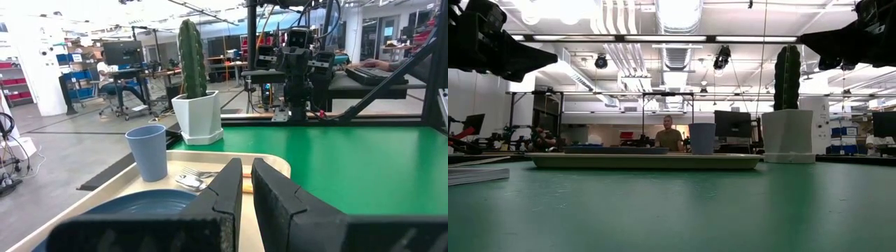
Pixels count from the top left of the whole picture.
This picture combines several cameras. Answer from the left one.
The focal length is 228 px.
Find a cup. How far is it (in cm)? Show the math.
Position in the image: (149, 152)
Edges: (145, 126), (147, 181)
Size in the image = √((147 - 145)² + (181 - 126)²) = 55 px
Physical size ≈ 12.3 cm
Distance = focal length · physical size / size in the image = 228 · 12.3 / 55 = 51.0 cm
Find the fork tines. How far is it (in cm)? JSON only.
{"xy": [196, 172], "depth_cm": 47.8}
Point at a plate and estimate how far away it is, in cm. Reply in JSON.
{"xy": [151, 203], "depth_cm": 38.5}
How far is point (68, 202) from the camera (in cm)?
218.6
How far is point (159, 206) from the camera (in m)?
0.376
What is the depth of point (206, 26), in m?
5.917
